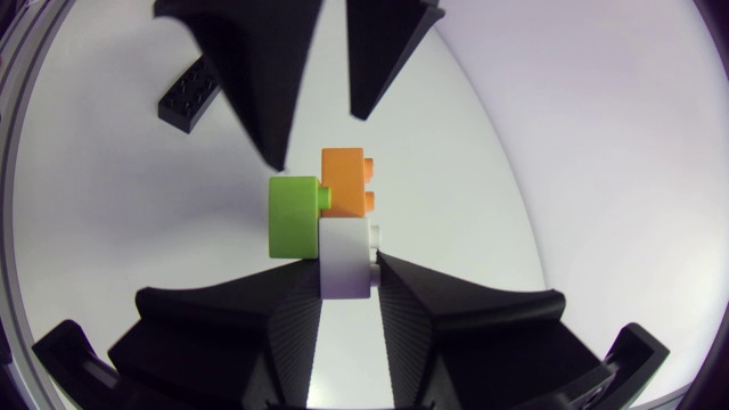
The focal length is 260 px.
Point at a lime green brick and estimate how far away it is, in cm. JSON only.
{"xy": [300, 198], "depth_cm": 11.3}
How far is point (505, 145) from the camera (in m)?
0.61
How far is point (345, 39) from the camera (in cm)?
33.3
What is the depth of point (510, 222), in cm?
47.3
